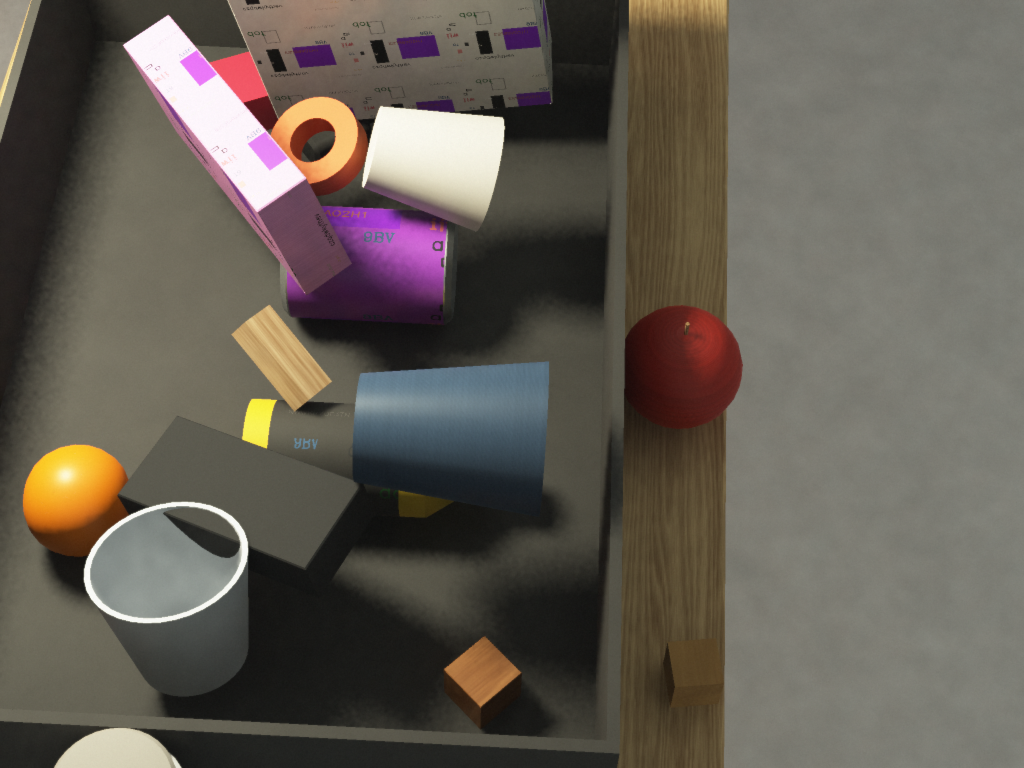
Do you think the point at 36,730 or the point at 795,102 is closer to the camera?
point at 36,730
What is the direct line distance between the cube located at 482,682 and the block located at 281,357? Measure in centimetres. Digits only.
22.6
how far away is the cube located at 482,682 from the camera in this shot
Measure in centimetres. Digits only.
97.0
